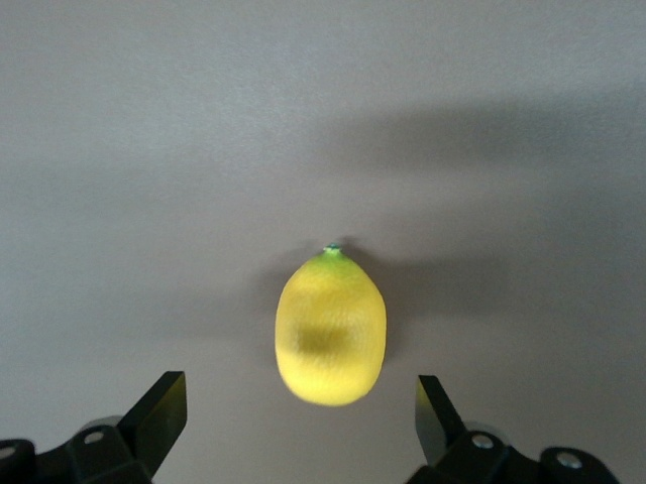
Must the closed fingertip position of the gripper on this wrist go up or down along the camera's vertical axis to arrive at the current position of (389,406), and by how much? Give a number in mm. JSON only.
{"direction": "down", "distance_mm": 48}

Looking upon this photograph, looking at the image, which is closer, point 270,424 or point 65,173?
point 65,173

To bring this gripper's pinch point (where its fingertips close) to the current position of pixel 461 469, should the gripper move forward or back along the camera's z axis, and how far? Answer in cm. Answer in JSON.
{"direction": "back", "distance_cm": 7.3}

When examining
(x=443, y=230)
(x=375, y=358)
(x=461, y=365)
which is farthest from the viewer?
(x=461, y=365)

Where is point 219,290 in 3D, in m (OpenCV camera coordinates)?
(-0.070, 0.029, 0.255)

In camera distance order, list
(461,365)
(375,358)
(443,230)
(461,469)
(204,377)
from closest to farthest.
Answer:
(461,469)
(375,358)
(443,230)
(461,365)
(204,377)

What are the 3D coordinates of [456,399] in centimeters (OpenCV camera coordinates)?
(8.8, 10.3, 26.1)

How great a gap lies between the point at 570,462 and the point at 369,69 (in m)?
0.19

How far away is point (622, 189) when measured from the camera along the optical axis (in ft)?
0.70

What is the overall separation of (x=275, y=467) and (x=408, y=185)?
0.755ft

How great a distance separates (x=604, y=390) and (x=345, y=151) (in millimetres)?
223

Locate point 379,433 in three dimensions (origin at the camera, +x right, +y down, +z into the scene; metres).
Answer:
(0.037, 0.132, 0.275)

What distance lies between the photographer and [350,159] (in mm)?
223

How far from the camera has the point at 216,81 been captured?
0.22 m

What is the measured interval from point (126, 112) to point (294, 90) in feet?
0.33

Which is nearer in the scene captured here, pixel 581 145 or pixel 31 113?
pixel 581 145

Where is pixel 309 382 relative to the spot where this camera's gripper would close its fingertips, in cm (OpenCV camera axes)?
(0.2, 0.7, 3.4)

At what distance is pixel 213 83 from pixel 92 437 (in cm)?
18.4

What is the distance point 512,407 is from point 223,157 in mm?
246

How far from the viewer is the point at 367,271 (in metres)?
0.24

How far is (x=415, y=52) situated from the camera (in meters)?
0.20

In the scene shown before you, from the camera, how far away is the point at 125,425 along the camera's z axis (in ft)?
0.38

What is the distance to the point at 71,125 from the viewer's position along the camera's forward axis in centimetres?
23.3

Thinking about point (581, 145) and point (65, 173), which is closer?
point (581, 145)

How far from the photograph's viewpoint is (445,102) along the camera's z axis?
0.21 m

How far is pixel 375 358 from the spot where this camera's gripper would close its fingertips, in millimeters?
53

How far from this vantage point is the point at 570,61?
0.20 meters
